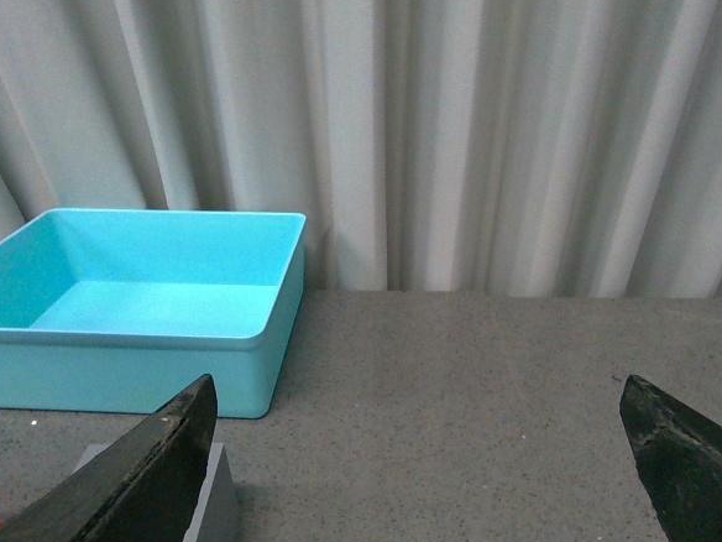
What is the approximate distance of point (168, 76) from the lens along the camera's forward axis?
53.9 centimetres

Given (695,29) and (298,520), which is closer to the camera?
(298,520)

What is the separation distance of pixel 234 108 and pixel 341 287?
25.9 centimetres

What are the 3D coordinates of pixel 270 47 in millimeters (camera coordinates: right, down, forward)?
(-95, -234, 518)

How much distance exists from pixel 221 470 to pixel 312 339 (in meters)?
0.235

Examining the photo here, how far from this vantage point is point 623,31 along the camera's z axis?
19.41 inches

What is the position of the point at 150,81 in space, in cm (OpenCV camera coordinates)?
(-22.1, -19.9, 51.9)

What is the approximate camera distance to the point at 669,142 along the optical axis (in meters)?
0.513

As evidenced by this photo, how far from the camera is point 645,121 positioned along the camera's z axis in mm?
510

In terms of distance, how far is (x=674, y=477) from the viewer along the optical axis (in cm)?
8.2

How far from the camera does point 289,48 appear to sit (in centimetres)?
52.6

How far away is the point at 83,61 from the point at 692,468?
617 millimetres

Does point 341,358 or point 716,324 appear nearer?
point 341,358

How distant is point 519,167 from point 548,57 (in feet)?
0.409

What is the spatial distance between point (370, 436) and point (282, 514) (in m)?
0.099

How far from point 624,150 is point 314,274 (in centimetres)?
40.4

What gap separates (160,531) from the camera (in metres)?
0.078

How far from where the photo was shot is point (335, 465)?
40.1 cm

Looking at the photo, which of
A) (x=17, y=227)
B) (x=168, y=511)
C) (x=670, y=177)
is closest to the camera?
(x=168, y=511)

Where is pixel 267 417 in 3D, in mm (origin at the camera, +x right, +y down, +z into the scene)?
(-85, 133, 447)

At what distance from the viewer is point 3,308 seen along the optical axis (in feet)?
1.736

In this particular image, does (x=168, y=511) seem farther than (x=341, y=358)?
No

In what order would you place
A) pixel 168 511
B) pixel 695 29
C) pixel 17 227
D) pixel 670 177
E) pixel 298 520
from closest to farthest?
pixel 168 511, pixel 298 520, pixel 695 29, pixel 670 177, pixel 17 227
